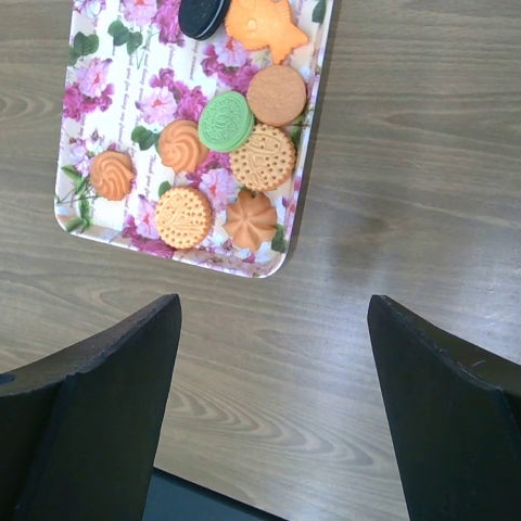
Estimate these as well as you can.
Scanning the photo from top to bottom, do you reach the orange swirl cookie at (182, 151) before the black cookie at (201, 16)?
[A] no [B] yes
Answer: A
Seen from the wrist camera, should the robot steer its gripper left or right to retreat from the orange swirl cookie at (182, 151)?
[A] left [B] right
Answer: B
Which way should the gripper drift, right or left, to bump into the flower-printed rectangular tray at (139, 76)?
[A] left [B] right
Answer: A
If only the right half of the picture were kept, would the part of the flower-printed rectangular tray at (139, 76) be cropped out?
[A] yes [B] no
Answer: A
